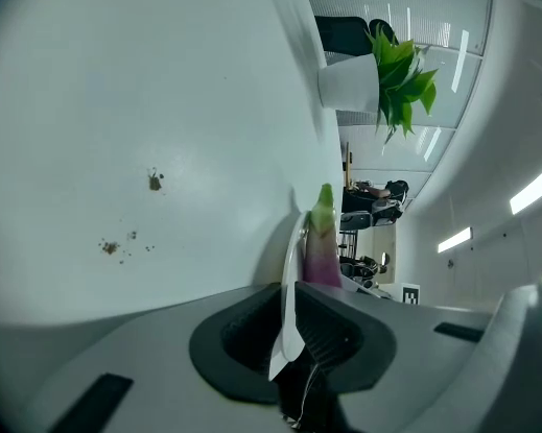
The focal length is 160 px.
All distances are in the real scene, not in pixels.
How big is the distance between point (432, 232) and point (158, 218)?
483.3 centimetres

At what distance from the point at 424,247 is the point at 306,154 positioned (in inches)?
185.34

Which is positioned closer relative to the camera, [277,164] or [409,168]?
[277,164]

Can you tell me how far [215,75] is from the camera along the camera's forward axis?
56 mm

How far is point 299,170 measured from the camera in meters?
0.157

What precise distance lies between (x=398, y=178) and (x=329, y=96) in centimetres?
348.0

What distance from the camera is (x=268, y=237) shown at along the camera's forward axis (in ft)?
0.369

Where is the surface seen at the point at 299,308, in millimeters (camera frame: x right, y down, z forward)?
(18, 63, 98)

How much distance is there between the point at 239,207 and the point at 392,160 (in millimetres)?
3162

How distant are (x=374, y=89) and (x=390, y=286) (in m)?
0.317

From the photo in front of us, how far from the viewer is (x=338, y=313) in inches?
2.52

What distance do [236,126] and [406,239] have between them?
16.190ft

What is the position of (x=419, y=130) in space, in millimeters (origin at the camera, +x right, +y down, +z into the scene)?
(2098, -1215, 1490)

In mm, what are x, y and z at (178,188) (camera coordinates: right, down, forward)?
(-34, -10, 53)

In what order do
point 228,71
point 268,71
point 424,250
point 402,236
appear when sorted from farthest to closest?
1. point 402,236
2. point 424,250
3. point 268,71
4. point 228,71

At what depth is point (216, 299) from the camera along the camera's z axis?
77mm

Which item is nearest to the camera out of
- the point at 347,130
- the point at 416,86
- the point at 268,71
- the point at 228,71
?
the point at 228,71

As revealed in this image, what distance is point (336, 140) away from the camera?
0.424 metres

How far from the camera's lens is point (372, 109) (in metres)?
0.195

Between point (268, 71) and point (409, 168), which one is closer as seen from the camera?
point (268, 71)

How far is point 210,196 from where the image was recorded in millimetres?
66

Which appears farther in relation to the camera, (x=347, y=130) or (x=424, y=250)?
(x=424, y=250)

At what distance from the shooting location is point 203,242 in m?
0.065
